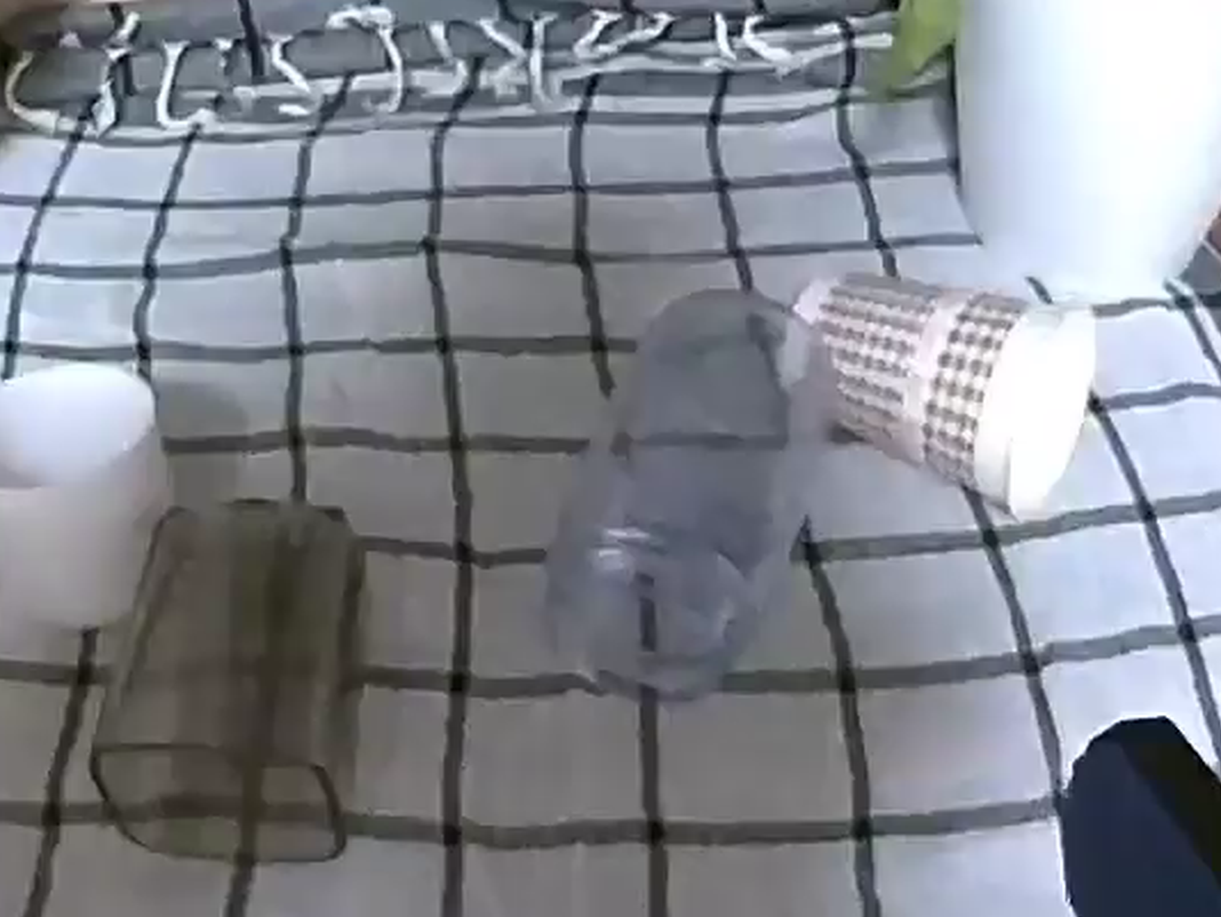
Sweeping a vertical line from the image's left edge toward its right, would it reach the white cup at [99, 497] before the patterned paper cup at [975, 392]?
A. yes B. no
A. yes
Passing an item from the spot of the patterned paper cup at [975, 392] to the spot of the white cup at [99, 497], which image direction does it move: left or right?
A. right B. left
B. left
